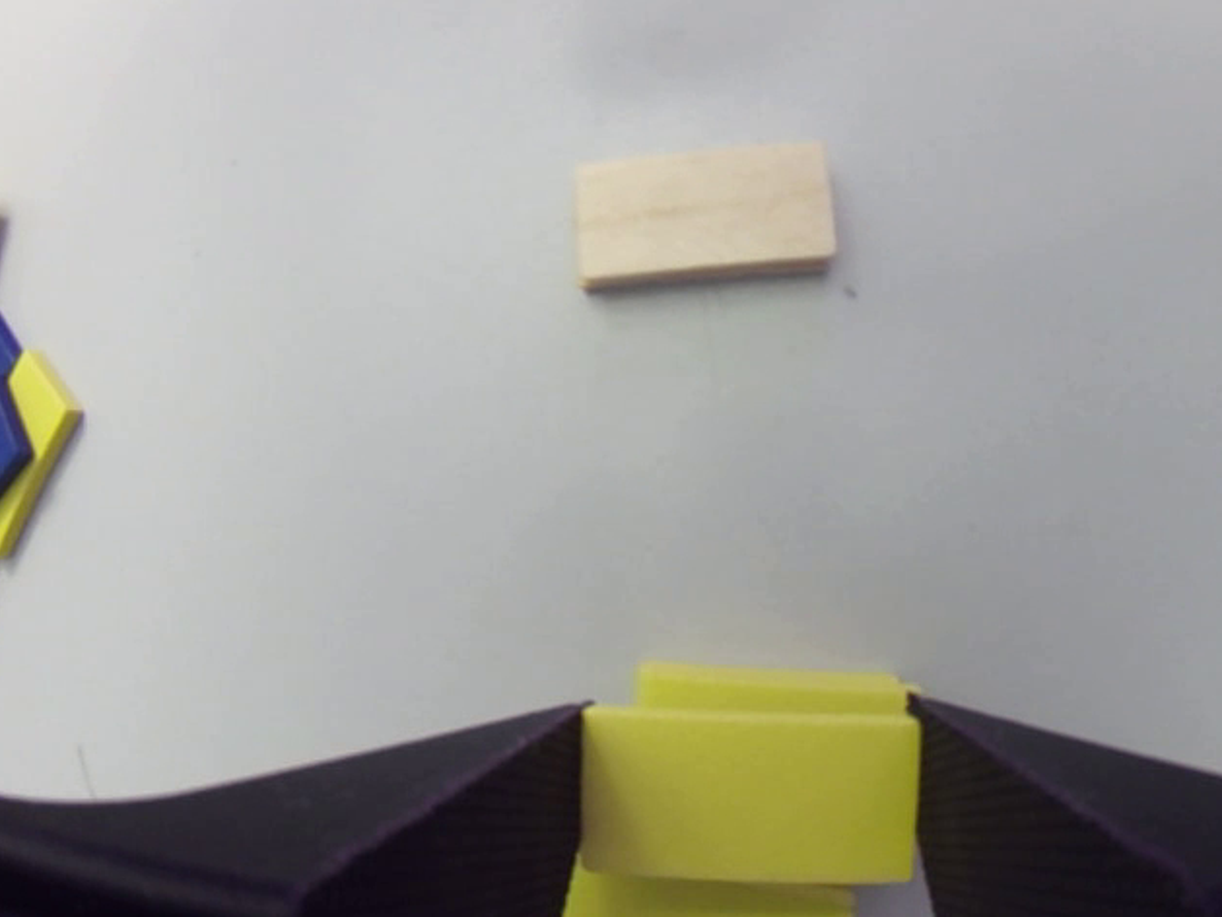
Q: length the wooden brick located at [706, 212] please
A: 4.0 cm
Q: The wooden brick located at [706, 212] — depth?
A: 13.1 cm
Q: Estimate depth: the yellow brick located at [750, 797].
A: 13.2 cm
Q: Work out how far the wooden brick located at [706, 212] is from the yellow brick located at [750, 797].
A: 9.0 cm
